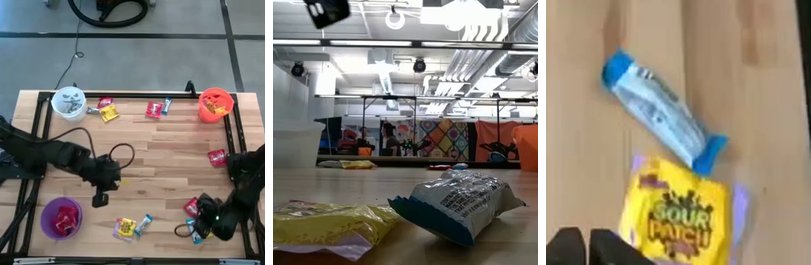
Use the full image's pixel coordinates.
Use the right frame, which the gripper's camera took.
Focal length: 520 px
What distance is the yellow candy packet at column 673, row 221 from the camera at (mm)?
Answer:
Roughly 318 millimeters
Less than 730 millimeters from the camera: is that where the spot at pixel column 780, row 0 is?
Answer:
Yes
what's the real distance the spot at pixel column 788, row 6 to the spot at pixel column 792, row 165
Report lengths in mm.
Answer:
Roughly 120 millimeters
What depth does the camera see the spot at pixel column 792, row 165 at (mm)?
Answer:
Roughly 377 millimeters
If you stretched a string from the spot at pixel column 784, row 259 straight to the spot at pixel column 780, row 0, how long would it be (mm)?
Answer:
Roughly 188 millimeters
